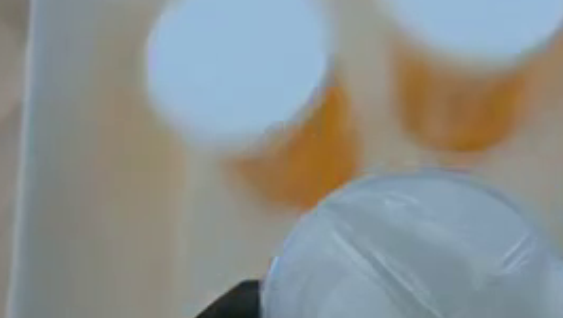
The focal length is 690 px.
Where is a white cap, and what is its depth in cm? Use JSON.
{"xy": [240, 34], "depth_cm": 15.8}
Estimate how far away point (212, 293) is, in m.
0.217
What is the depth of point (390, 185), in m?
0.100
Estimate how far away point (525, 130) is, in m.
0.222
